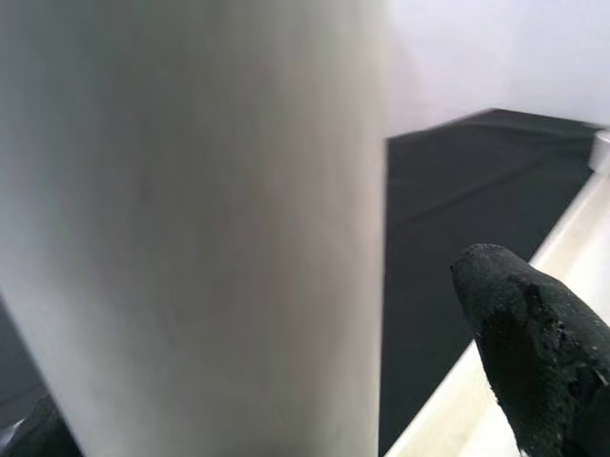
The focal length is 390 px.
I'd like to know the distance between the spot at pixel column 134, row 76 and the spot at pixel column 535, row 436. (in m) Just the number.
0.076
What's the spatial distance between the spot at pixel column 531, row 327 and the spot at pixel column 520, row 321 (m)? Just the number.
0.002
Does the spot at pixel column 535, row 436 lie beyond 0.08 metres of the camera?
no
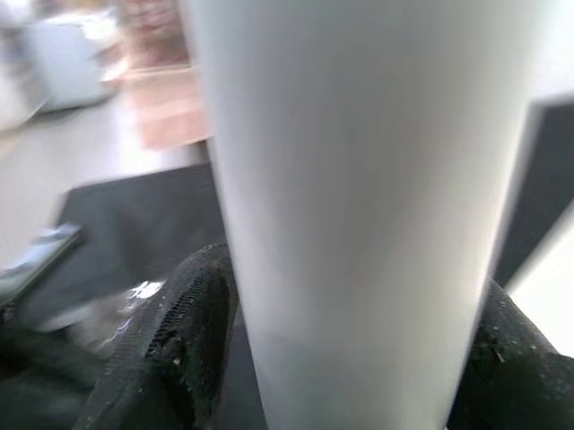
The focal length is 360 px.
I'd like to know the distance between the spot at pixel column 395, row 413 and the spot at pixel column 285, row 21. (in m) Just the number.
0.061
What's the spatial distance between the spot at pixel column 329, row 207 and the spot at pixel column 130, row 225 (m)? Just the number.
0.381
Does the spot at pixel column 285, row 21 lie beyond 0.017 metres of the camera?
yes
